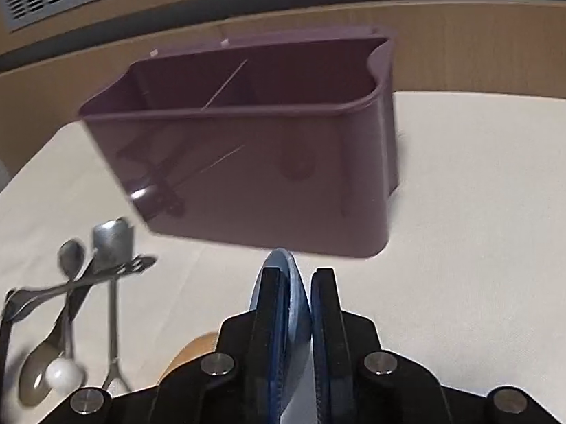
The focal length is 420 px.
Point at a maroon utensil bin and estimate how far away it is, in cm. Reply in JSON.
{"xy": [263, 141], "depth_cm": 19.9}
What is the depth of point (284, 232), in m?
0.243
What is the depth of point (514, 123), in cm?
30.9
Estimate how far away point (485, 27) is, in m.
0.313
